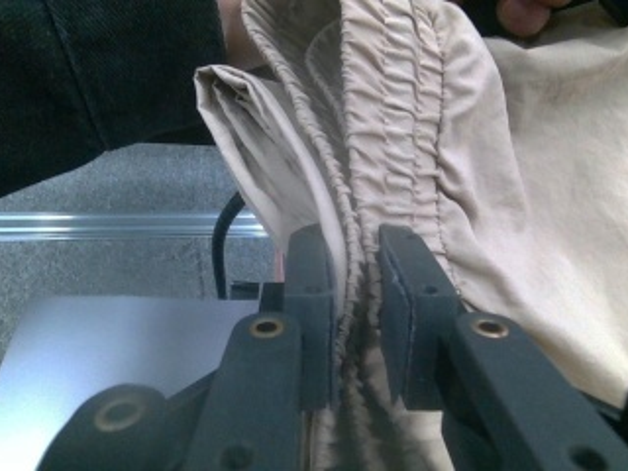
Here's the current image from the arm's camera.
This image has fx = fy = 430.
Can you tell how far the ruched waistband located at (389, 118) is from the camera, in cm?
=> 12.6 cm
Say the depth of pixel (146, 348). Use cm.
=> 21.2 cm
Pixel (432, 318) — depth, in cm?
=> 7.6 cm
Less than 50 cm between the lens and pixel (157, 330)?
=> yep
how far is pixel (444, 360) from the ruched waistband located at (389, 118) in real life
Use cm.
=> 7.6 cm
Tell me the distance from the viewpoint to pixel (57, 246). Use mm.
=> 1034 mm
